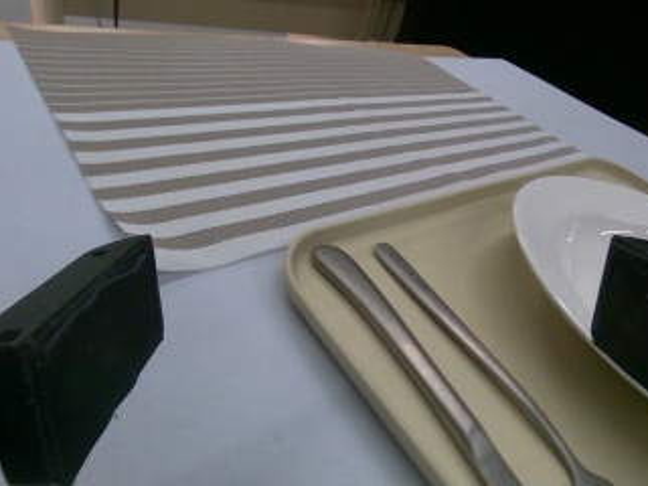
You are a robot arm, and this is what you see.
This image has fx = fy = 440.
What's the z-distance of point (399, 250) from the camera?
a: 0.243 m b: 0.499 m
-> a
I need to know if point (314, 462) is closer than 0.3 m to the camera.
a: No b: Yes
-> b
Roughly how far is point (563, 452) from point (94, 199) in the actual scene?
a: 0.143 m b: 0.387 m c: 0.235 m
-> c
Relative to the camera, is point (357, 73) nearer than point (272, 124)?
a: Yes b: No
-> b
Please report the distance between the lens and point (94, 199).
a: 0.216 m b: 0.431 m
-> a
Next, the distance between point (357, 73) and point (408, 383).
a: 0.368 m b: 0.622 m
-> a
